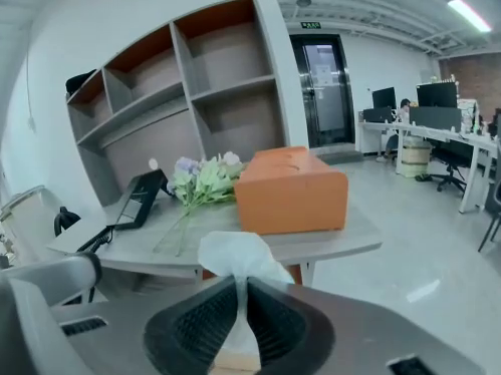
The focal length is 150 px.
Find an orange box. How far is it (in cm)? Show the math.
Position in the image: (292, 193)
Edge pixels: (235, 194), (347, 186)
Apparent span = √((347 − 235)² + (194 − 186)²) = 112 px
Real span ≈ 14.5 cm
Depth = focal length × real span / apparent span = 150 × 14.5 / 112 = 19.4 cm
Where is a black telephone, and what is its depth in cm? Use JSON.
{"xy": [140, 197], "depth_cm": 36.0}
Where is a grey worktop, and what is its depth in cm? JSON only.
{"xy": [345, 242], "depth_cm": 16.6}
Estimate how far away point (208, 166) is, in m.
0.357
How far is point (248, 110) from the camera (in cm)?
49.6
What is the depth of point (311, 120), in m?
2.755
